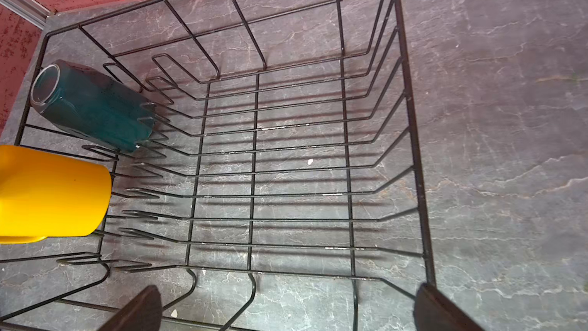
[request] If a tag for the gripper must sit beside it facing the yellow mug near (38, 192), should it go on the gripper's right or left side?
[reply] left
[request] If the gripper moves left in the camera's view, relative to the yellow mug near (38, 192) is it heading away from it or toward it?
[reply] toward it
